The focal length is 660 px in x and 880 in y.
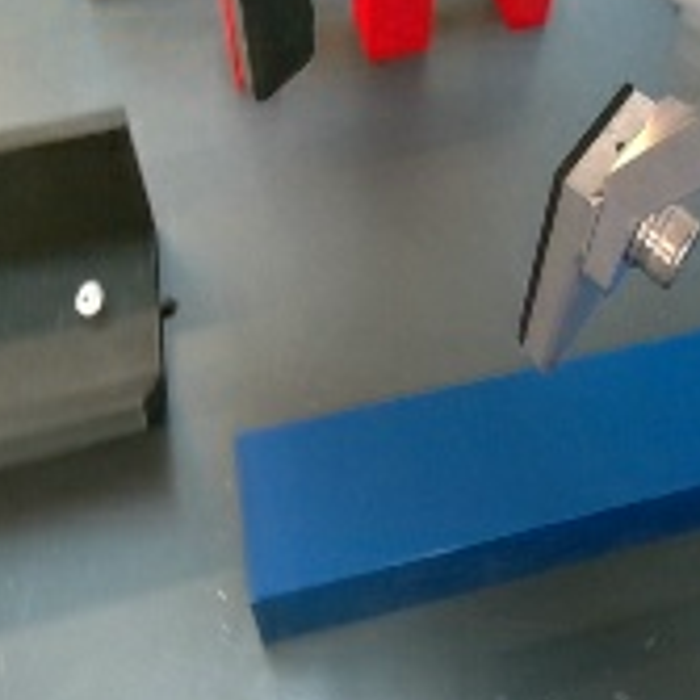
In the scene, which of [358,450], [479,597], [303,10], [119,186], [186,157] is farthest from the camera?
[186,157]

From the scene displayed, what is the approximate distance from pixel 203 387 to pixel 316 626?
0.078 metres

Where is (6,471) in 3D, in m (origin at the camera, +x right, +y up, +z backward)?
(-0.117, -0.031, -0.226)

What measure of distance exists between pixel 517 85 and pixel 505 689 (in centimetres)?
20.3

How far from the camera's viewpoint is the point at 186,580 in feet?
0.695

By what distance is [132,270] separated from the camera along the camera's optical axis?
252mm

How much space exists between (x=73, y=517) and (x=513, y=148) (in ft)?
0.685

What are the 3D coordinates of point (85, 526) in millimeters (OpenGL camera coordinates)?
(-87, -43, -219)

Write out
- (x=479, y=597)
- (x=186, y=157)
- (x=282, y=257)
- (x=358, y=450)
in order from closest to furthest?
(x=358, y=450)
(x=479, y=597)
(x=282, y=257)
(x=186, y=157)

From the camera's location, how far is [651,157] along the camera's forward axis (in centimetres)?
9.9

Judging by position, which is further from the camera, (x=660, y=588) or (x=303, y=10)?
(x=660, y=588)

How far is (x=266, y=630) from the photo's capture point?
194 millimetres

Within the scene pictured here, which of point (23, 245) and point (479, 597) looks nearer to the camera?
point (479, 597)

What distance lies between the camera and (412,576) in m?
0.187

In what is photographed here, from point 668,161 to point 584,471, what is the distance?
104 mm

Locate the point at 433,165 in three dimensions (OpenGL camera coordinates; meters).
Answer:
(0.037, 0.060, -0.283)

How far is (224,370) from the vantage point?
242 mm

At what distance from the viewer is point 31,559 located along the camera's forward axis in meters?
0.214

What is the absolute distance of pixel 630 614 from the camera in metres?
0.209

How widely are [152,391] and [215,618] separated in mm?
57

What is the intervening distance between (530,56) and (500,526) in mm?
199

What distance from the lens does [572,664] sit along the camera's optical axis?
203 millimetres

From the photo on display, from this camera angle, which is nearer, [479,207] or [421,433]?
[421,433]
